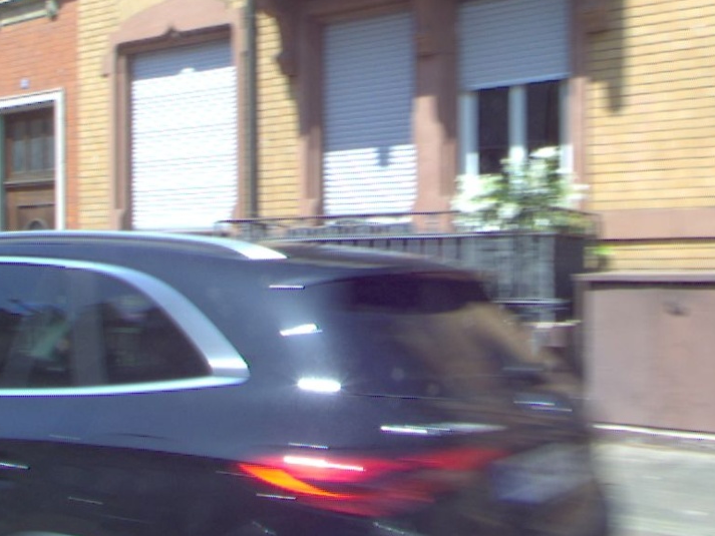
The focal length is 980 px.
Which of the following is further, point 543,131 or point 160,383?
point 543,131

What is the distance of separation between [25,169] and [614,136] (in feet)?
27.5

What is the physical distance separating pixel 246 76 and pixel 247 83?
0.23 feet

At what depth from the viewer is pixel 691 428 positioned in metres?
7.02

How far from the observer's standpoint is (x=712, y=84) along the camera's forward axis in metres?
7.76

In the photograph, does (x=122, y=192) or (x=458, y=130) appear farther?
(x=122, y=192)

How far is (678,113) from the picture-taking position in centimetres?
792

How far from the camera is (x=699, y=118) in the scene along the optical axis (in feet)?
25.6

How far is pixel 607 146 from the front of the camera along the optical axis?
8244 mm

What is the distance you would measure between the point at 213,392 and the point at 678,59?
653 cm

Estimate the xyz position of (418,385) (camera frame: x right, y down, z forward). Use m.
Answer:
(0.16, 0.29, 2.56)

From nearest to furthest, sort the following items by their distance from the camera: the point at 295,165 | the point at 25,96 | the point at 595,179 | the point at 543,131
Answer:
the point at 595,179 < the point at 295,165 < the point at 25,96 < the point at 543,131

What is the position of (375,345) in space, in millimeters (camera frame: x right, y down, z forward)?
(46, 191, 2542)

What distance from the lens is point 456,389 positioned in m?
2.55

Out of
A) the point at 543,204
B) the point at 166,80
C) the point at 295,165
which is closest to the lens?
the point at 543,204

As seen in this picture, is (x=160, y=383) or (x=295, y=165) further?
(x=295, y=165)

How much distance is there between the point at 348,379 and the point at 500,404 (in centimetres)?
46

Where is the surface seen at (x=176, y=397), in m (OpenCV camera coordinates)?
(-0.47, 0.32, 2.54)

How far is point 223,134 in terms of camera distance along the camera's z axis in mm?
10932

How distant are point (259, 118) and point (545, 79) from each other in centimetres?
318

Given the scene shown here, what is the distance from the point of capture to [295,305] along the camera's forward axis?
252 centimetres

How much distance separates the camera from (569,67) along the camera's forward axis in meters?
8.67

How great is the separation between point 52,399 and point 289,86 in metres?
7.75
